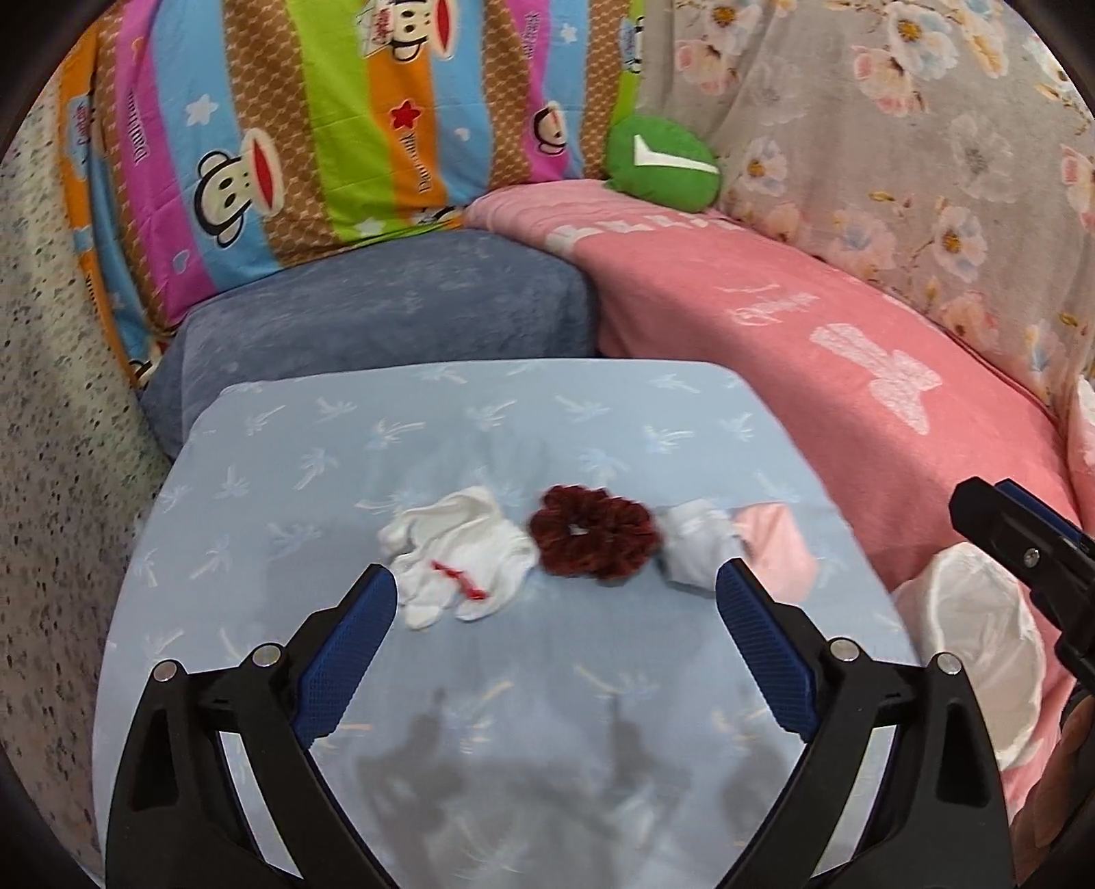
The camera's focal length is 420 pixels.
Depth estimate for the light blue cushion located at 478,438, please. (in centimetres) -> 37 cm
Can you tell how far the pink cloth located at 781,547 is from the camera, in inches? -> 11 in
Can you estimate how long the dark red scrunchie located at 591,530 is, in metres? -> 0.09 m
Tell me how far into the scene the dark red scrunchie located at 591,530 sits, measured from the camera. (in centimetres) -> 28 cm
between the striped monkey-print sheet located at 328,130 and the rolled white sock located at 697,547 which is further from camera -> the striped monkey-print sheet
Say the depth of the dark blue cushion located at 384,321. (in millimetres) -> 548 mm
